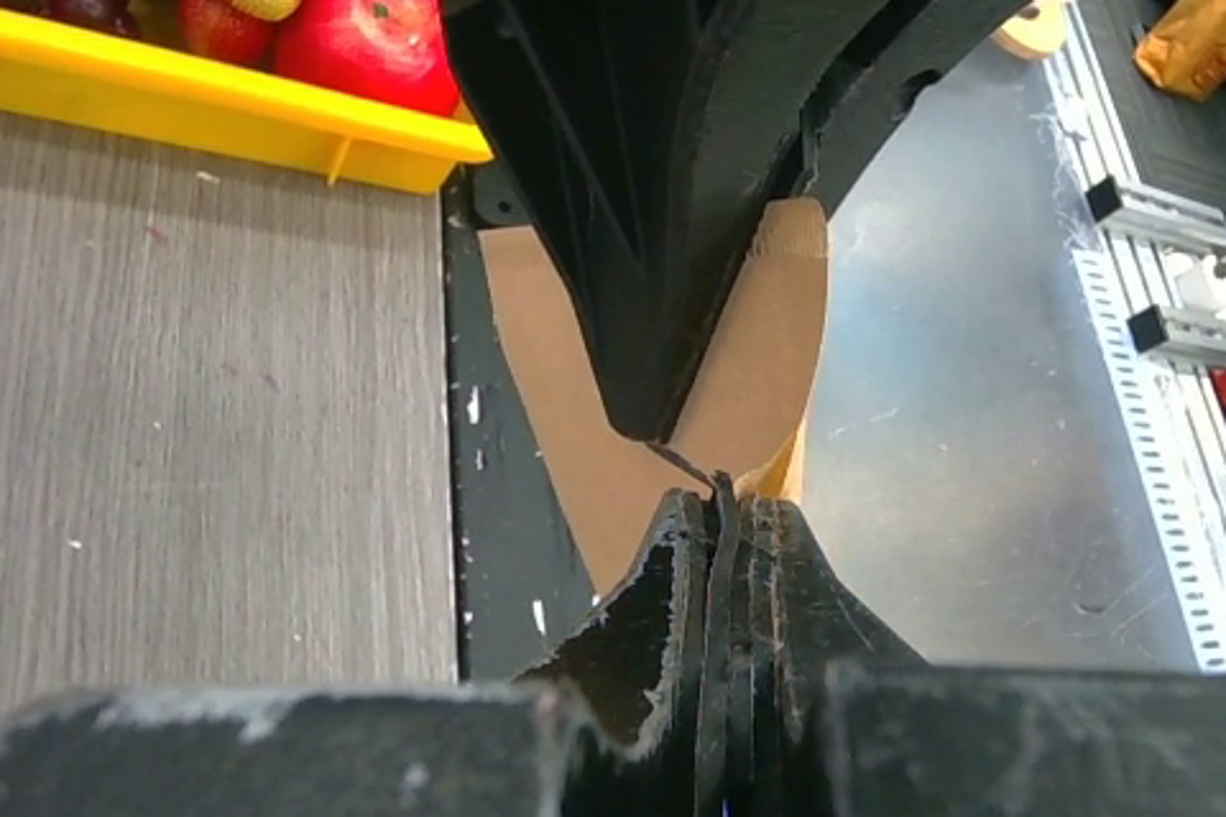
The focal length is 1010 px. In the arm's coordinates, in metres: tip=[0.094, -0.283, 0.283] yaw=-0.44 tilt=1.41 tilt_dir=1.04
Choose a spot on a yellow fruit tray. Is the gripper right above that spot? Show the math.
Yellow fruit tray: pixel (1, 59)
Where the gripper would land: (354, 763)
Gap right in the picture ≈ -0.167 m
Gap up in the picture ≈ 0.209 m
Picture right, in the arm's axes = (cos(yaw), sin(yaw)) = (cos(-0.44), sin(-0.44)) = (0.905, -0.426)
Picture up, in the arm's axes = (-sin(yaw), cos(yaw)) = (0.426, 0.905)
Move = gap right × picture right + gap up × picture up = -0.167 × (0.905, -0.426) + 0.209 × (0.426, 0.905) = (-0.062, 0.260) m
New position = tip + move = (0.094, -0.283) + (-0.062, 0.260) = (0.032, -0.023) m
Length of the move = √((-0.062)² + 0.260²) = 0.267 m
Lined up (within 0.02 m)? 0.267 ≥ 0.02, so no
